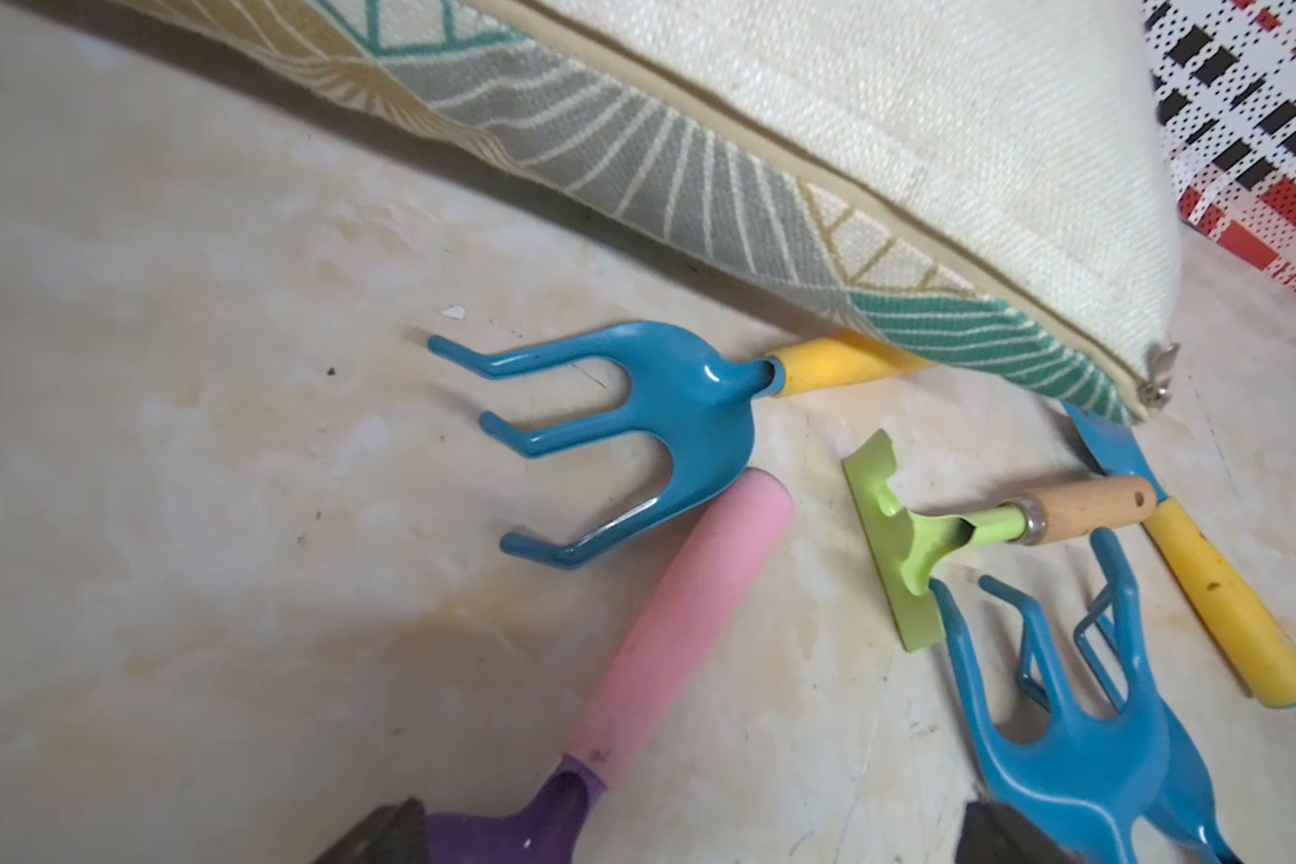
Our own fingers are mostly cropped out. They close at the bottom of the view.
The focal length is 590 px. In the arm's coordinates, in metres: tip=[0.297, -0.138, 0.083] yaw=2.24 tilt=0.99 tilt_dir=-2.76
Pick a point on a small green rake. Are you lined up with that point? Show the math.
Small green rake: pixel (915, 537)
Going straight down, the gripper lands at: (593, 828)
Gap right in the picture ~ 0.112 m
Gap up in the picture ~ 0.087 m
Picture right, in the arm's axes = (cos(yaw), sin(yaw)) = (cos(2.24), sin(2.24)) = (-0.620, 0.784)
Picture up, in the arm's axes = (-sin(yaw), cos(yaw)) = (-0.784, -0.620)
Move = gap right * picture right + gap up * picture up = 0.112 * (-0.620, 0.784) + 0.087 * (-0.784, -0.620) = (-0.138, 0.034) m
New position = tip + move = (0.297, -0.138) + (-0.138, 0.034) = (0.159, -0.104) m
Distance to move = sqrt((-0.138)**2 + 0.034**2) = 0.142 m
Lined up (within 0.02 m)? 0.142 >= 0.02, so no
